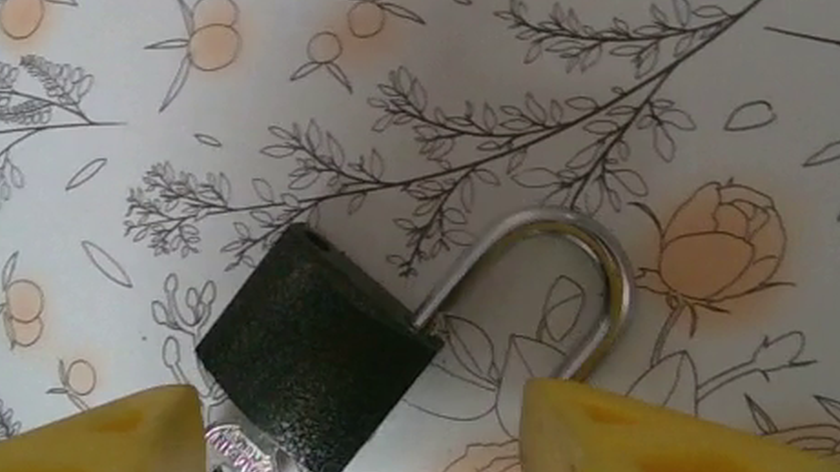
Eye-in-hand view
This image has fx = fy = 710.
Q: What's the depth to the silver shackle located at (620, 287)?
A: The silver shackle located at (620, 287) is at a depth of 4.3 in.
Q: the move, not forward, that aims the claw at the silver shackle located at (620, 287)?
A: The sideways and vertical offset from the gripper's axis to the silver shackle located at (620, 287) is 1.6 in right and 0.2 in up.
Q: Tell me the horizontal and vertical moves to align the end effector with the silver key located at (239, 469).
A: The horizontal and vertical correction to target the silver key located at (239, 469) is 0.8 in left and 1.4 in down.
